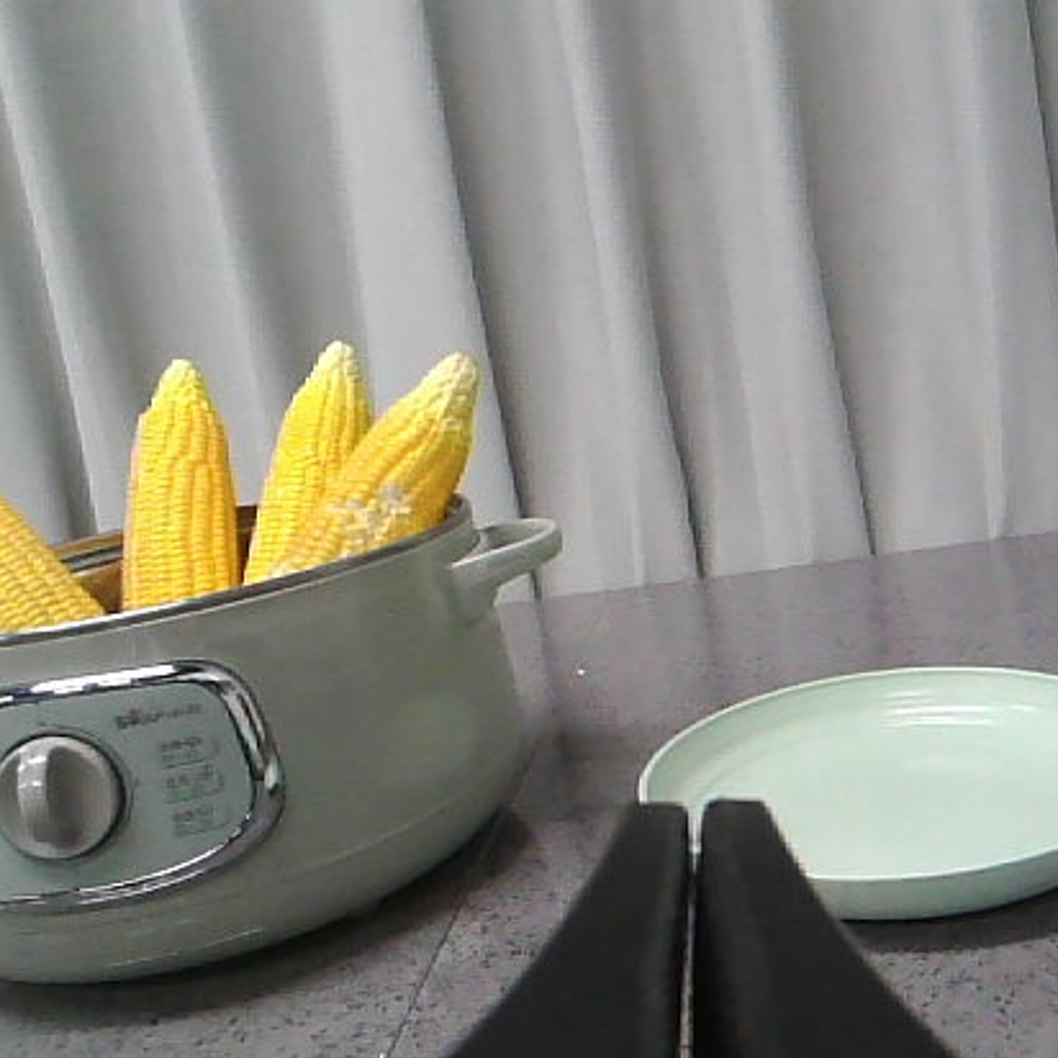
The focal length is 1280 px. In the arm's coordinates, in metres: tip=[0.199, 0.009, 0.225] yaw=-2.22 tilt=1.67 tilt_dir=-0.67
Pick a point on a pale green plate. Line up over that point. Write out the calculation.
Pale green plate: pixel (915, 779)
Going straight down, the gripper lands: below the image
Gap right in the image ≈ 0.076 m
Gap up in the image ≈ 0.361 m
Image right, in the arm's axes = (cos(yaw), sin(yaw)) = (cos(-2.22), sin(-2.22)) = (-0.605, -0.797)
Image up, in the arm's axes = (-sin(yaw), cos(yaw)) = (0.797, -0.605)
Move = gap right × image right + gap up × image up = 0.076 × (-0.605, -0.797) + 0.361 × (0.797, -0.605) = (0.242, -0.279) m
Goal = tip + move = (0.199, 0.009) + (0.242, -0.279) = (0.441, -0.270) m
Distance to move = √(0.242² + (-0.279)²) = 0.369 m
Lined up to begin with (within 0.02 m)? 0.369 ≥ 0.02, so no
